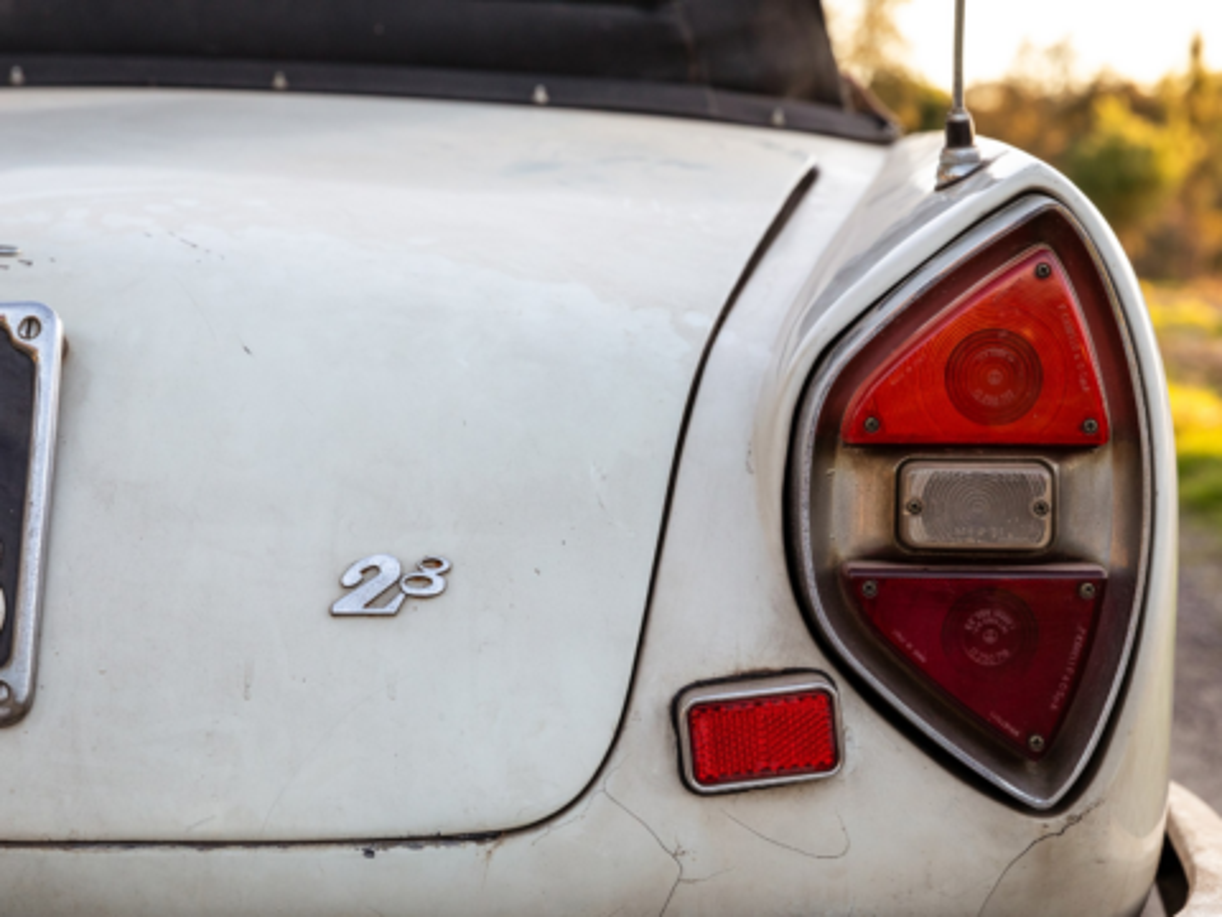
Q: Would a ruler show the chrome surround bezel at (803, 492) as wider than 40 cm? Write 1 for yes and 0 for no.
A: 0
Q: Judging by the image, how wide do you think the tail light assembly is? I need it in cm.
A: 19.6 cm
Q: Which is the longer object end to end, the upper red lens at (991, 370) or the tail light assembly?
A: the tail light assembly
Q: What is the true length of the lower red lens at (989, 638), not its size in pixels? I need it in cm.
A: 13.8 cm
